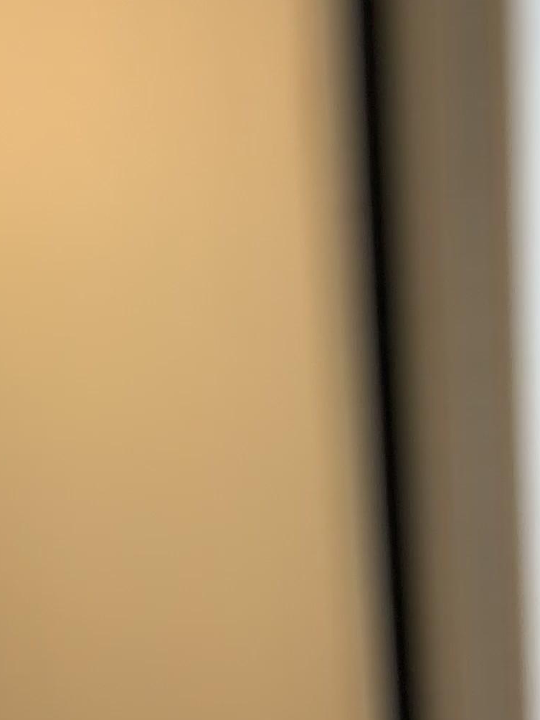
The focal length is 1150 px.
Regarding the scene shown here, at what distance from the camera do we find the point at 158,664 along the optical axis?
1.78 meters

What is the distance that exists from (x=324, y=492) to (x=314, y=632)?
21 cm

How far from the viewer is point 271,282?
142 cm

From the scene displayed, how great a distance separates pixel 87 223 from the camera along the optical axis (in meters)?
1.66

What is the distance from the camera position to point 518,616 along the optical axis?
0.45 m

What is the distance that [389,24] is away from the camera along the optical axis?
0.44 m

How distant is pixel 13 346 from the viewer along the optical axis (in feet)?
6.10

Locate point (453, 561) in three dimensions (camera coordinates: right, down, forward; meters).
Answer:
(0.07, 0.08, 0.46)

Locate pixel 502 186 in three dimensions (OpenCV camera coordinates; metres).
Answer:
(0.08, -0.06, 0.42)

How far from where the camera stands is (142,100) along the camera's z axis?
1531 mm

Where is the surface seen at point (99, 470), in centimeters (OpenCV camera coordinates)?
(-27, 17, 177)

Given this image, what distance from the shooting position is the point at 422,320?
17.4 inches

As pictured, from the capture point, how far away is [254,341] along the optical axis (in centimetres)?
147
